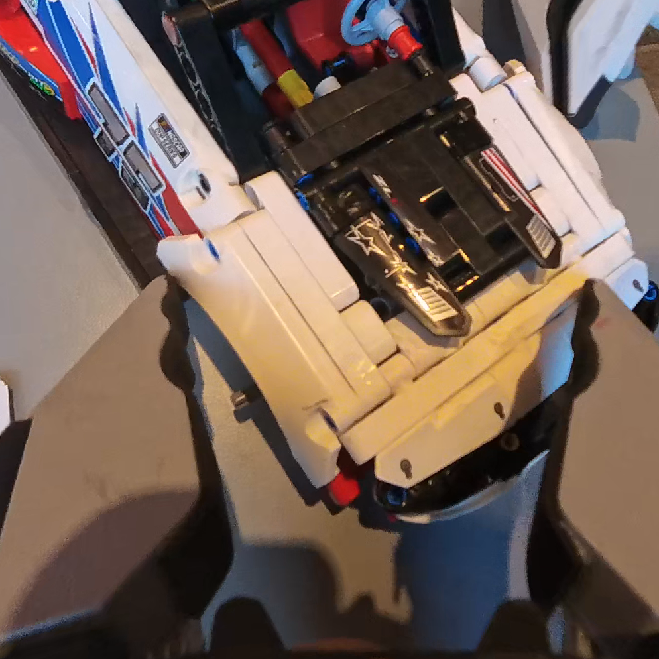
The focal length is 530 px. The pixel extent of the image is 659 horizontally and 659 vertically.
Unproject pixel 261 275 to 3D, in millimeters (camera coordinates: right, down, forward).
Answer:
(-14, -12, 123)

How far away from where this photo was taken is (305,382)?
12.1 centimetres

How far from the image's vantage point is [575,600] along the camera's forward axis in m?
0.07

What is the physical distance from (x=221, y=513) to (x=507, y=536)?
123 mm

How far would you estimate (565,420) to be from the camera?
0.276 ft

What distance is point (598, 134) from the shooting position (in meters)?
0.21

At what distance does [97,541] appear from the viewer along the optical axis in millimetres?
71

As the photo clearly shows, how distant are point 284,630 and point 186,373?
0.293 ft

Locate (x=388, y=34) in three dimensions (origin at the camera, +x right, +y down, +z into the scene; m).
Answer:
(0.017, -0.080, 0.142)

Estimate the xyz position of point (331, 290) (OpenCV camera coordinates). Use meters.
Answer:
(0.001, -0.009, 0.125)

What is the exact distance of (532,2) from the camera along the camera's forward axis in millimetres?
171

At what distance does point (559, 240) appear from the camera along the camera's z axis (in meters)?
0.13

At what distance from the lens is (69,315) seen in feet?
0.54

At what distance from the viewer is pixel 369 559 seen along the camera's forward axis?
0.16 m

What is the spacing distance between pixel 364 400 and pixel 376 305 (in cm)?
2.4
